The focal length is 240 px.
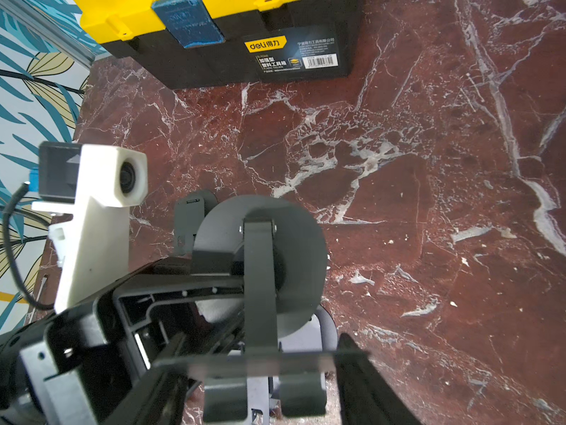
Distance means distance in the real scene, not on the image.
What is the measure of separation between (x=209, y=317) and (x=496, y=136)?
0.32m

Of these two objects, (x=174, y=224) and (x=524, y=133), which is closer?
(x=524, y=133)

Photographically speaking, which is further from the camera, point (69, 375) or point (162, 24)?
point (162, 24)

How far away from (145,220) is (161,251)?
66 mm

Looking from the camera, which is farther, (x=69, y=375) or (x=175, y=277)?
(x=175, y=277)

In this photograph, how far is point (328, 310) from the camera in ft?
0.94

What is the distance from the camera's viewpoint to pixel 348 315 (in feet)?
0.91

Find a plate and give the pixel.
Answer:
[257,362]

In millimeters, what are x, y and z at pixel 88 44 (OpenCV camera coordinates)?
(-496, -399, 556)

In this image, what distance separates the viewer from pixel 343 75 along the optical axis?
0.32 metres

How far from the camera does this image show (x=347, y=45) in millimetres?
277

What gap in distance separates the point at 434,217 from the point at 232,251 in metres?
0.23

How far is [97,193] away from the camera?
0.12 meters

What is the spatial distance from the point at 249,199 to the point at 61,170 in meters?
0.10

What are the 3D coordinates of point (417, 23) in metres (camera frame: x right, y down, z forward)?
(0.166, -0.221, 0.314)

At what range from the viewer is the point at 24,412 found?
11.4 centimetres

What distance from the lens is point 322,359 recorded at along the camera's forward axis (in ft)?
0.27

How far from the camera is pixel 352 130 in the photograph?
314 mm
